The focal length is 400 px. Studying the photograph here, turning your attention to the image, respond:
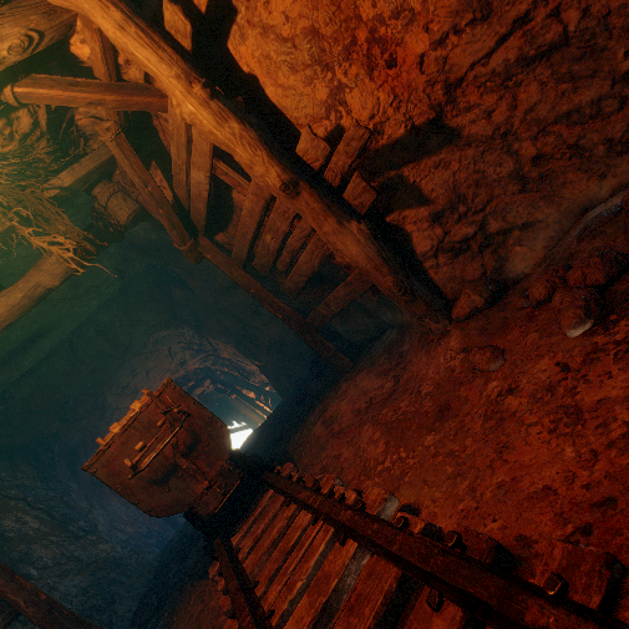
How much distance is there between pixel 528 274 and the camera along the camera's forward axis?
3.09 meters

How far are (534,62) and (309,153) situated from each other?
160cm

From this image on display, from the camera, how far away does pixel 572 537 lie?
1.19 m

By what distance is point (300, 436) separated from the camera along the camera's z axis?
518 centimetres

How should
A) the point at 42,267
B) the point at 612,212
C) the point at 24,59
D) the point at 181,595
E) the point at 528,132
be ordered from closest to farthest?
the point at 612,212 < the point at 528,132 < the point at 24,59 < the point at 181,595 < the point at 42,267

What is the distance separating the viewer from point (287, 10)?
2.93m

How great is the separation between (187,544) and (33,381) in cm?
507

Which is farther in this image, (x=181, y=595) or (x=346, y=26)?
(x=181, y=595)

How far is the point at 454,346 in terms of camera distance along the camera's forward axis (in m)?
3.00

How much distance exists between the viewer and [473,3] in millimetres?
2221

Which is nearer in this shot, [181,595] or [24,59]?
[24,59]

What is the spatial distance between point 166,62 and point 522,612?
150 inches

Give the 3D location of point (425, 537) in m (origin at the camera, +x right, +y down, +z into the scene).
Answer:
(0.46, 0.91, 1.54)

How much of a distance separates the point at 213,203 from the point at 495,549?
5.23 m

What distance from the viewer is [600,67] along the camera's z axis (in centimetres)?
215

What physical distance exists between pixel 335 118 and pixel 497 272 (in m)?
1.75

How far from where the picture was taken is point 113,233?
5605 millimetres

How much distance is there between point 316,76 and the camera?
119 inches

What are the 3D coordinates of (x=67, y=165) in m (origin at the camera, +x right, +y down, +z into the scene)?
(-3.04, -1.84, 5.32)

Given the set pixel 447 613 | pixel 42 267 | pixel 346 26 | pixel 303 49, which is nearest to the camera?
pixel 447 613

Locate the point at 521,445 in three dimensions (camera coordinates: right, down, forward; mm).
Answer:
(961, 607, 1746)

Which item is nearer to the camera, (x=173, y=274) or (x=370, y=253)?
(x=370, y=253)

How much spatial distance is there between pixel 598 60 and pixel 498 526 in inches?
96.3
